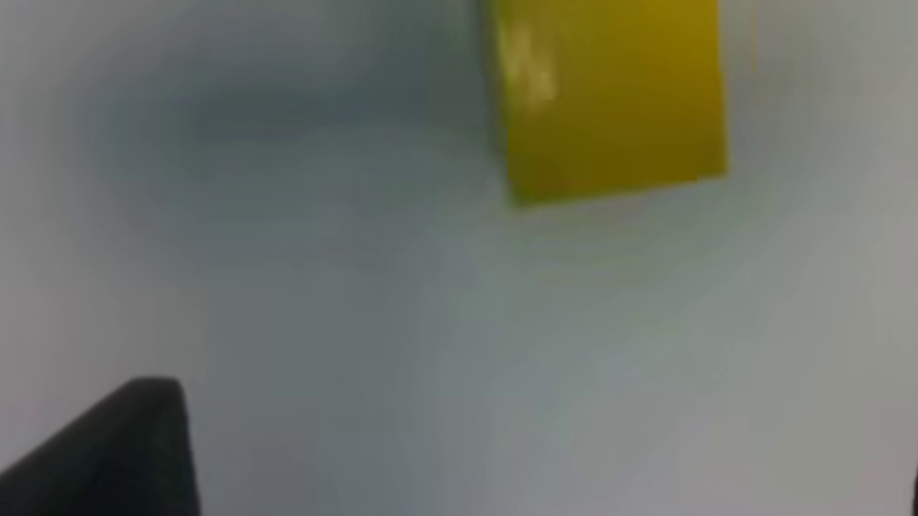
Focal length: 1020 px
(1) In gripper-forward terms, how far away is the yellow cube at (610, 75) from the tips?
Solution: 6.7 cm.
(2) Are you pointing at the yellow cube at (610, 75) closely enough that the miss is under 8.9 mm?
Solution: no
